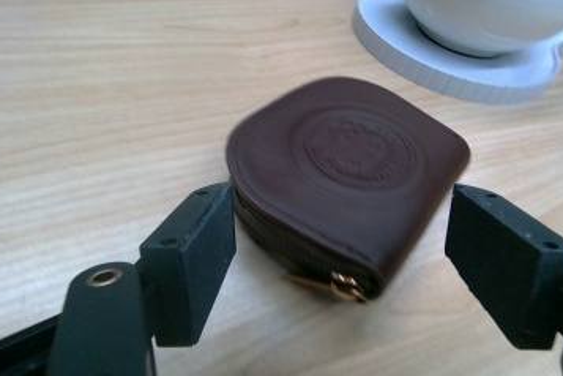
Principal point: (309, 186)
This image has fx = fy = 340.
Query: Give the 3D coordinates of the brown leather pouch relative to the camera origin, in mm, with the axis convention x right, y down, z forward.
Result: [16, -9, 140]
